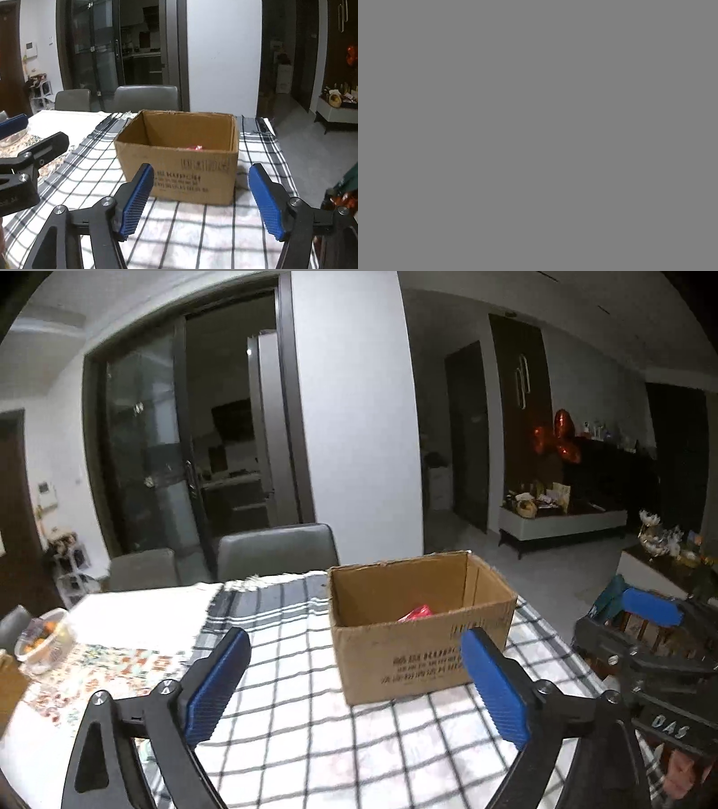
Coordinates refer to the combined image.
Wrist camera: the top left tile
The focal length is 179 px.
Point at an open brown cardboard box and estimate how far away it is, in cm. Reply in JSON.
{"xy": [193, 178], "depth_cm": 31.6}
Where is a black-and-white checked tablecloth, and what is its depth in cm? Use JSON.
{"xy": [187, 242], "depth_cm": 27.1}
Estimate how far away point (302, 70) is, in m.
2.732
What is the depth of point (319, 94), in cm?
214.1
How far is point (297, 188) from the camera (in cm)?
121.0
